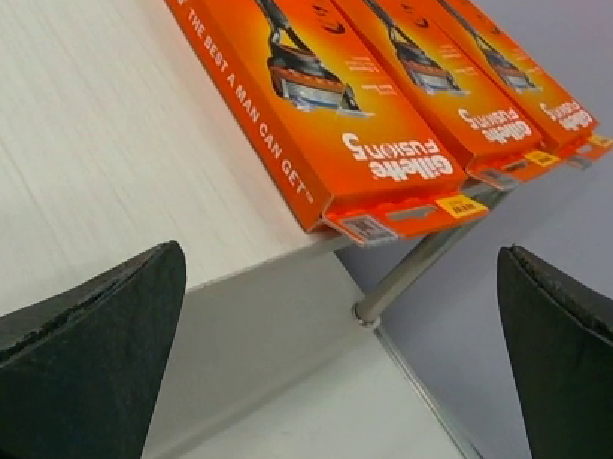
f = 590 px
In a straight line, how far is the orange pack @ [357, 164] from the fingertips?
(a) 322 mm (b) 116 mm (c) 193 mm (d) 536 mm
b
